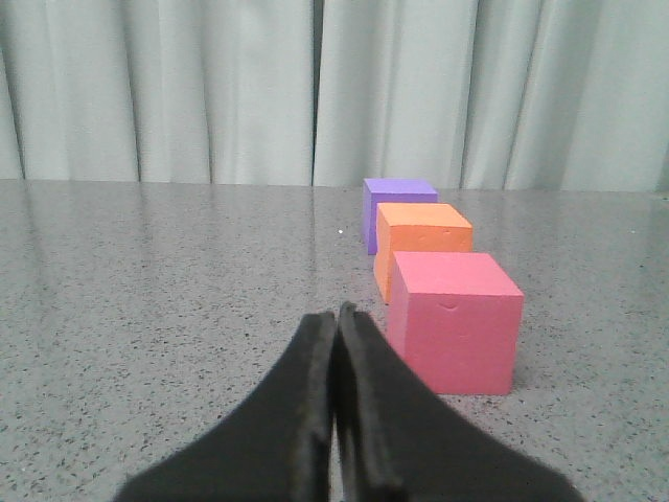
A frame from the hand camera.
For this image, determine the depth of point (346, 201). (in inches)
26.0 in.

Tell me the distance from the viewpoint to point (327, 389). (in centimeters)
8.8 cm.

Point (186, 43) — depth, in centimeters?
66.5 cm.

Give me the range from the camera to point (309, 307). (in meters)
0.372 m.

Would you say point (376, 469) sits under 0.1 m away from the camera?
Yes.

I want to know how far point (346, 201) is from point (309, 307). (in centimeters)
30.4 cm.

